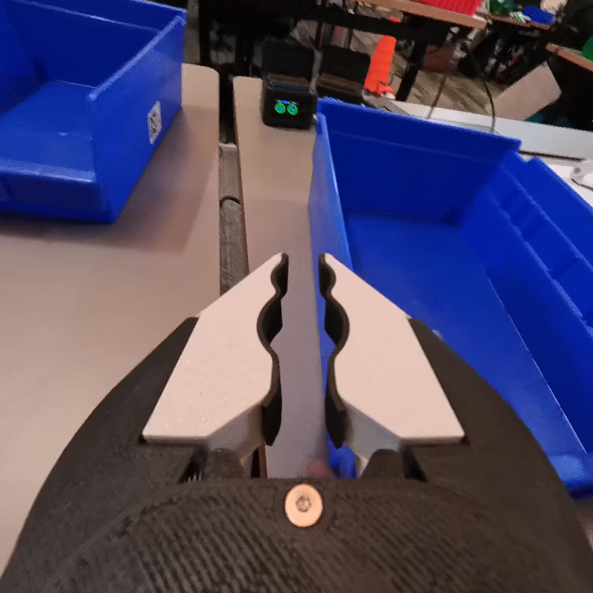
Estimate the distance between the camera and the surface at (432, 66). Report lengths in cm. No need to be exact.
roughly 371 cm
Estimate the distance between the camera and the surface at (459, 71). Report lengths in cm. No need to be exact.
roughly 406 cm
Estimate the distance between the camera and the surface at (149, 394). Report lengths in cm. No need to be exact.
roughly 7 cm
